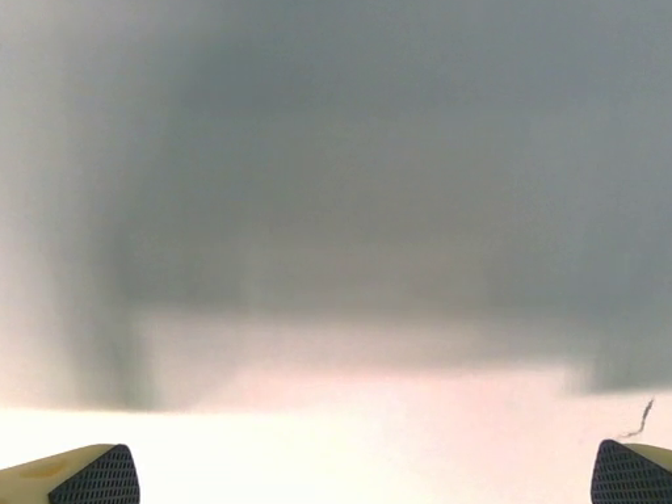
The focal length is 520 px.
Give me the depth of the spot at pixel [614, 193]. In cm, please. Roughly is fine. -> Its depth is about 9 centimeters.
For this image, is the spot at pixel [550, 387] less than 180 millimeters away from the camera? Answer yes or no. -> Yes.
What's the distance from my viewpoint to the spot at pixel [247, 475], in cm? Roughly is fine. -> 11 centimeters or so.
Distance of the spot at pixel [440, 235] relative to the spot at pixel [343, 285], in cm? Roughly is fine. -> I'd say 2 centimeters.
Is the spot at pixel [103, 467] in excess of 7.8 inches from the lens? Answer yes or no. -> No.
